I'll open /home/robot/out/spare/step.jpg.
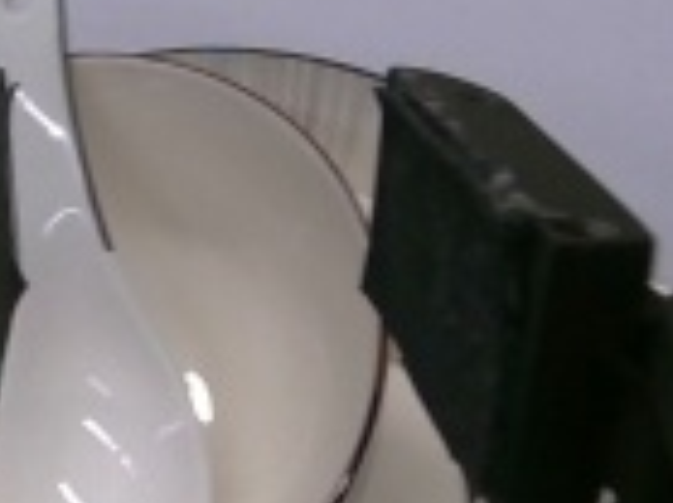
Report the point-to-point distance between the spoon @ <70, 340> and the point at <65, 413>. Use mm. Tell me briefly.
Straight line: 14 mm.

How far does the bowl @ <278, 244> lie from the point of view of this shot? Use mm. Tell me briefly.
The depth is 195 mm.

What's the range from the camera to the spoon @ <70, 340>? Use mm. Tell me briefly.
About 195 mm from the camera.

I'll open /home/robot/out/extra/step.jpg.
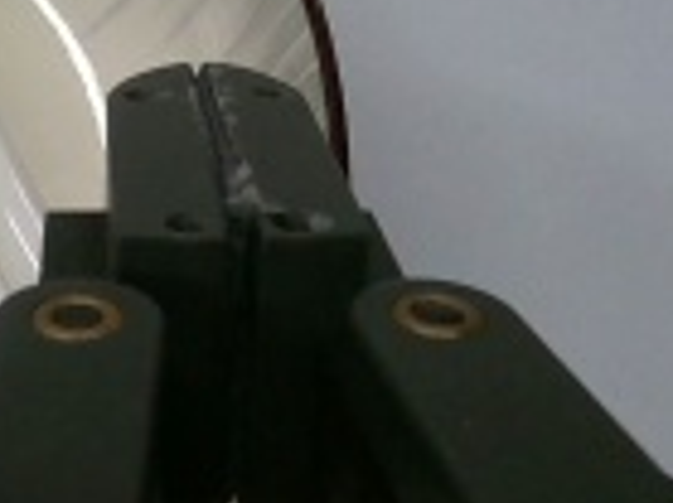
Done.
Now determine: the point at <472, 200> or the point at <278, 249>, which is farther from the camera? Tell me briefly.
The point at <472, 200> is the more distant one.

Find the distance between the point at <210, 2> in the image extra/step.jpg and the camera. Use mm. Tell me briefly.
Maybe 133 mm.

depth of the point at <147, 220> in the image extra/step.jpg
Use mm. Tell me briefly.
82 mm, roughly.

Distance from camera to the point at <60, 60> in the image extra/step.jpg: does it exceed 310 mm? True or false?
false

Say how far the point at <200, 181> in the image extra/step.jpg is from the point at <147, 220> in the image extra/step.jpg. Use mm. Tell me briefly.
~8 mm

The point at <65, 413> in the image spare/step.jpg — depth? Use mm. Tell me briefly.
Somewhere near 194 mm.

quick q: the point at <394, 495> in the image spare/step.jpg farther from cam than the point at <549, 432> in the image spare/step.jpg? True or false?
true

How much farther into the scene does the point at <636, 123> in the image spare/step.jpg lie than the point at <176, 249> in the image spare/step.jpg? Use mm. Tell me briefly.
68 mm more distance.

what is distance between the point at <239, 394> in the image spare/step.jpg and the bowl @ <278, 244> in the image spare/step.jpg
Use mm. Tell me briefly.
Approximately 30 mm.

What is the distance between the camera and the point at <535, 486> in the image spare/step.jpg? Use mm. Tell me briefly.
89 mm, roughly.

